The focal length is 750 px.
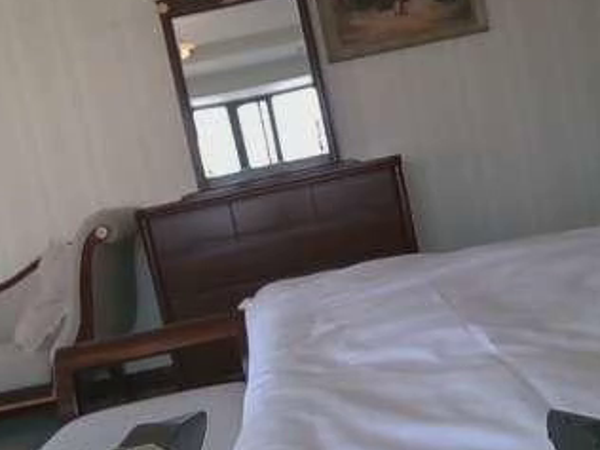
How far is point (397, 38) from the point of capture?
12.017 ft

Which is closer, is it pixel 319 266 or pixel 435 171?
pixel 319 266

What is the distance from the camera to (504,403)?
2.123 ft

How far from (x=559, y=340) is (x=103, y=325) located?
256.7 centimetres

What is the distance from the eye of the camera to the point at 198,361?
301.2 cm

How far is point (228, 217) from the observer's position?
3216 mm

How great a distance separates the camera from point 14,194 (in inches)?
145.32

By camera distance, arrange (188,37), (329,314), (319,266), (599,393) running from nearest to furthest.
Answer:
(599,393) < (329,314) < (319,266) < (188,37)

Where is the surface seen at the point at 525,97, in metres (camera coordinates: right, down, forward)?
(1.121, -0.631, 3.695)

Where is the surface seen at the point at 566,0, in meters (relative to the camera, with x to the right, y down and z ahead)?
(1.322, -1.107, 3.677)

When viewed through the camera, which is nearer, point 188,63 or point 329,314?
point 329,314

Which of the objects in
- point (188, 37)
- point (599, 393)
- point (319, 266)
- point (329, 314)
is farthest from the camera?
point (188, 37)

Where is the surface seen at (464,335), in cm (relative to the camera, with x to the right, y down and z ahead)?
(20.2, 13.6, 90.7)

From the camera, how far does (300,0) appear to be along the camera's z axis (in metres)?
3.62

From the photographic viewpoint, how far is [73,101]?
12.061 feet

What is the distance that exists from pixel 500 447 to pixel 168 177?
324.3cm

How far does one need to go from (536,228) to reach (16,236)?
8.416ft

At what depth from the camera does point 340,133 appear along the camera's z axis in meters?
3.69

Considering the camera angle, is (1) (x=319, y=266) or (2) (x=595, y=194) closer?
(1) (x=319, y=266)

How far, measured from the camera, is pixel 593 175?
3713 millimetres

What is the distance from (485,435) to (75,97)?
3.40m

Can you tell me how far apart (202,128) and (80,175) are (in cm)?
63.5

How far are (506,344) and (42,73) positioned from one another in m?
3.30
